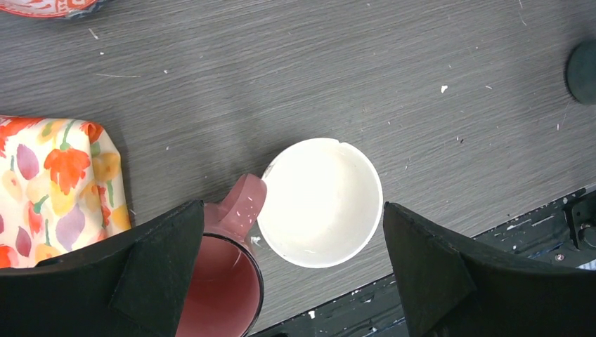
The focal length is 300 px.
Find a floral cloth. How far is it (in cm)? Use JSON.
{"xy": [62, 203], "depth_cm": 23.1}
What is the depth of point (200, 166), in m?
0.300
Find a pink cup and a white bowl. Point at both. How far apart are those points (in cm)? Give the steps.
Pink cup: at (224, 298), depth: about 24.9 cm
White bowl: at (319, 217), depth: about 31.5 cm
Offset across the image: about 10.0 cm
Depth offset = 31.5 - 24.9 = 6.6 cm
Total distance = sqrt(offset across the image^2 + depth offset^2) = sqrt(10.0^2 + 6.6^2) = 12.0 cm
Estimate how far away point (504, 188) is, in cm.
38.8
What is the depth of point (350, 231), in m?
0.292
